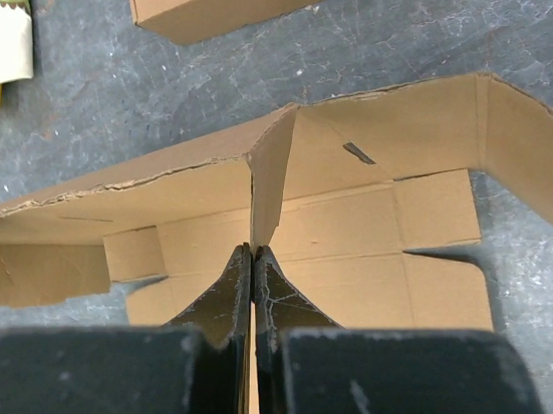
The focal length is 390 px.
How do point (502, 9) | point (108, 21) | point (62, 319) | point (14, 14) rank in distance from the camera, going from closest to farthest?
point (502, 9), point (108, 21), point (14, 14), point (62, 319)

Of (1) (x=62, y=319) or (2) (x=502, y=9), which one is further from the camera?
(1) (x=62, y=319)

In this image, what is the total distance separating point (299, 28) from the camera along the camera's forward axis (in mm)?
338

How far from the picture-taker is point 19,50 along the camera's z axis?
46.3 cm

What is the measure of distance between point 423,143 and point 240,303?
0.623 feet

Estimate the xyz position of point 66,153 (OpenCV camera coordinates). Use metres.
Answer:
(-0.265, -0.067, 0.482)

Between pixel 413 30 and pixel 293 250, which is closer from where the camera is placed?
pixel 413 30

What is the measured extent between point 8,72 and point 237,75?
30.5 centimetres

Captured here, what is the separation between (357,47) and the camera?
1.050ft

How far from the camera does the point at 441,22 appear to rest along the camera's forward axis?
0.29 m

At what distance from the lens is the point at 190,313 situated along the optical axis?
0.279 ft

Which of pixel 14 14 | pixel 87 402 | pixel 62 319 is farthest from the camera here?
pixel 62 319

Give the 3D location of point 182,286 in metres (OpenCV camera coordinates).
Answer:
(-0.102, 0.086, 0.418)

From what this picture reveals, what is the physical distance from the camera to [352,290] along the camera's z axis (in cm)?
34.0

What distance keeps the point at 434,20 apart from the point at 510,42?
5.4 cm

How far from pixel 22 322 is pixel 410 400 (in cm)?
68.2

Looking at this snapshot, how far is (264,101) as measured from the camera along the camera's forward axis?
0.36 meters

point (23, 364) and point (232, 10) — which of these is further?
point (232, 10)

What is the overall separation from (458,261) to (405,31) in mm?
180

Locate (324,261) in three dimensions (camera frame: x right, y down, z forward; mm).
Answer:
(42, 48, 348)

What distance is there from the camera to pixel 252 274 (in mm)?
118

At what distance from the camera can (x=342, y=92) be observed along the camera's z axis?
1.079 ft

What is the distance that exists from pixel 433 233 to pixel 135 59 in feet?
1.13
